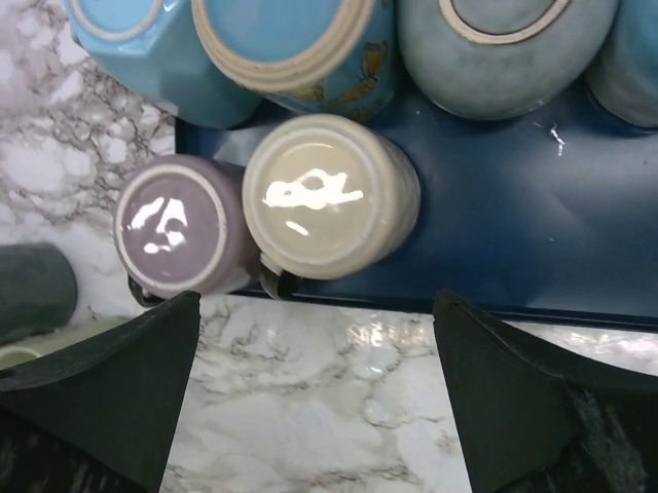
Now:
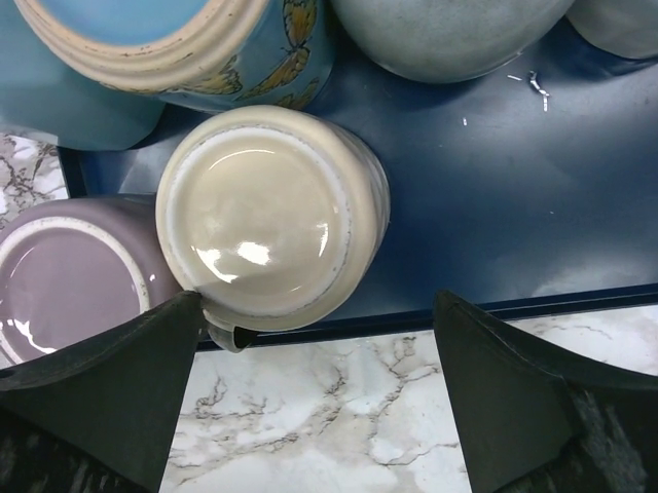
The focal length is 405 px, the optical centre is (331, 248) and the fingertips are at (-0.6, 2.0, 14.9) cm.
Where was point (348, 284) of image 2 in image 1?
[368, 252]
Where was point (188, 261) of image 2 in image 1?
[259, 214]
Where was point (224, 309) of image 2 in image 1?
[277, 253]
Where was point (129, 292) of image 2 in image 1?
[214, 226]
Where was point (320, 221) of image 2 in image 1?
[357, 202]
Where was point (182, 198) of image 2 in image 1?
[265, 170]
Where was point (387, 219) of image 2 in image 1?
[413, 218]
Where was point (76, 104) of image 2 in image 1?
[205, 91]
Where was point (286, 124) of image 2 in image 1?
[348, 131]
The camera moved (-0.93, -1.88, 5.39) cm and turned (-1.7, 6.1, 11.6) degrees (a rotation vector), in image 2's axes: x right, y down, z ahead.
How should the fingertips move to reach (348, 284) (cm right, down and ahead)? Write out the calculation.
Same point in image 1: (368, 252)
Lens distortion: small
Corrected for the turn = (368, 252) rotated by (1.7, -6.1, -11.6) degrees = (324, 237)
Disparity in y = 237 - 284 = -47 px
Pixels from centre = 237 - 248 = -11 px
Depth = (focal length × move down - pixels from centre × move ahead) / disparity = (405 × (-1.88) - (-11) × 5.39) / (-47) = (-761.4 - (-59.29)) / (-47) = -702.11 / (-47) = 14.9 cm
Right of the camera = (x - centre x) × depth / focal length = (348 - 331) × 14.9 / 405 = 0.6 cm
Down from the camera = (y - centre y) × depth / focal length = (284 - 248) × 14.9 / 405 = 1.3 cm
From the fingertips = (right, down, depth) - fingertips = (0.6, 1.3, 14.9) - (-0.6, 2.0, 14.9) = (1.2, -0.7, 0.0) cm
If I closed now, would that point be between the fingertips? yes
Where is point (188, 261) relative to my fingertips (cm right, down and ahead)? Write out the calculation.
Same point in image 1: (259, 214)
Lens distortion: small
Corrected for the turn = (259, 214) rotated by (1.7, -6.1, -11.6) degrees = (207, 221)
Disparity in y = 221 - 261 = -40 px
Pixels from centre = 221 - 248 = -27 px
Depth = (focal length × move down - pixels from centre × move ahead) / disparity = (405 × (-1.88) - (-27) × 5.39) / (-40) = (-761.4 - (-145.53)) / (-40) = -615.87 / (-40) = 15.4 cm
Right of the camera = (x - centre x) × depth / focal length = (188 - 331) × 15.4 / 405 = -5.4 cm
Down from the camera = (y - centre y) × depth / focal length = (261 - 248) × 15.4 / 405 = 0.5 cm
From the fingertips = (right, down, depth) - fingertips = (-5.4, 0.5, 15.4) - (-0.6, 2.0, 14.9) = (-4.8, -1.5, 0.5) cm
If I closed now, would that point be between the fingertips? maybe
